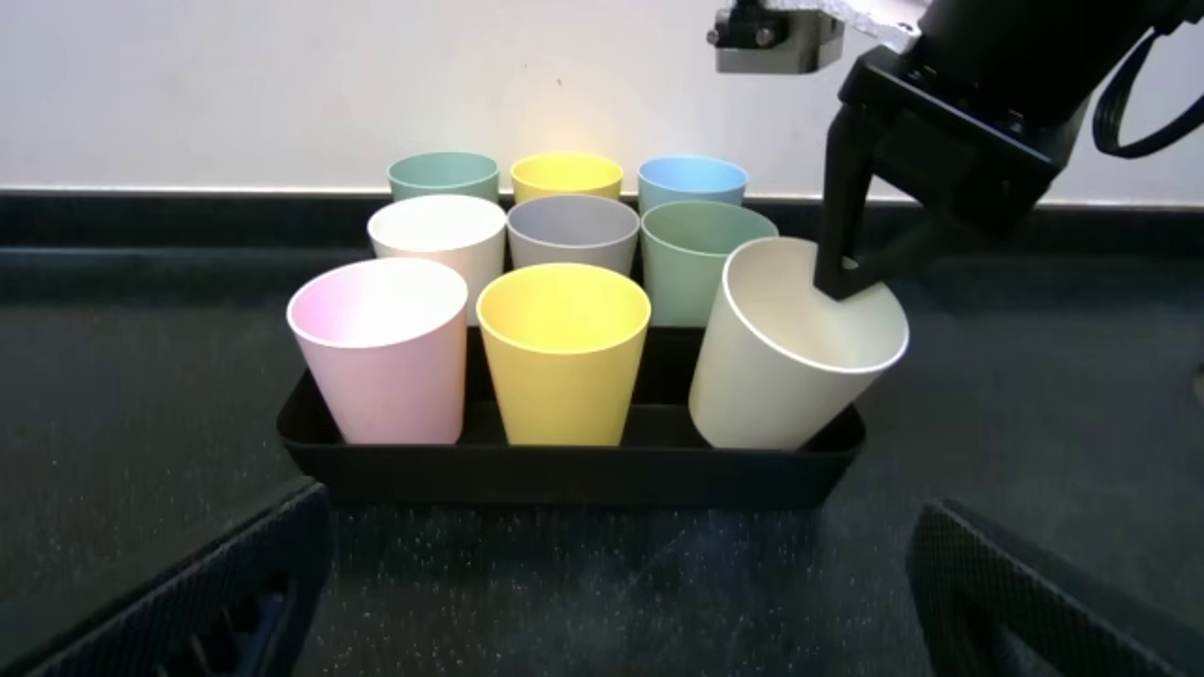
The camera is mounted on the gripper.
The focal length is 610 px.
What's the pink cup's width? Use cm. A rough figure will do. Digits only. 7
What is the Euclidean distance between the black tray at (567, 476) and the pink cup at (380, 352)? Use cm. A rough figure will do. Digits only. 10
